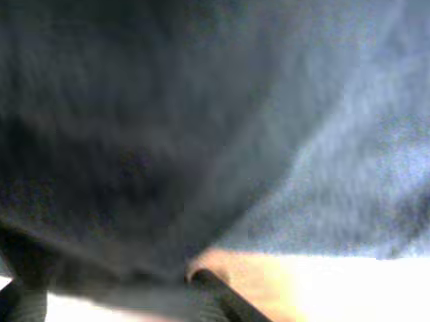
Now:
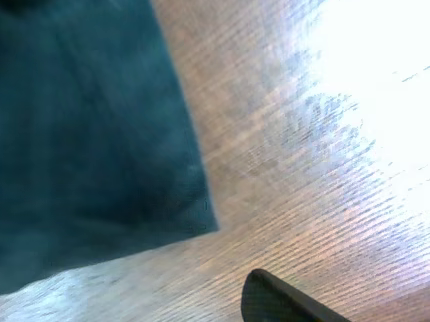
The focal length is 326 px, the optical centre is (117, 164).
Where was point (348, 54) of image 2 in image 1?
out of view
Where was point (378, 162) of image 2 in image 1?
out of view
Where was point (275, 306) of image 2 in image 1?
on the gripper
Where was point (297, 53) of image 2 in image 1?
out of view
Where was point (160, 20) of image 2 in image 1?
out of view
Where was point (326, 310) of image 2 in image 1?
on the gripper
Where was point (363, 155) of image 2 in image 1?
out of view
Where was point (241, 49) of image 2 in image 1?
out of view
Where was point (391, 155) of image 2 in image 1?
out of view
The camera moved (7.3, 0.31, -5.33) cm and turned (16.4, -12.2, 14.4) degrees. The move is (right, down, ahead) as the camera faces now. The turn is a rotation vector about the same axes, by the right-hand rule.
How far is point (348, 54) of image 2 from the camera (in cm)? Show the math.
In image 1: out of view, so can't triangulate
Depth ≈ 8.4 cm
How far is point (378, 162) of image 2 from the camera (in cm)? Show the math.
In image 1: out of view, so can't triangulate
Depth ≈ 9.8 cm
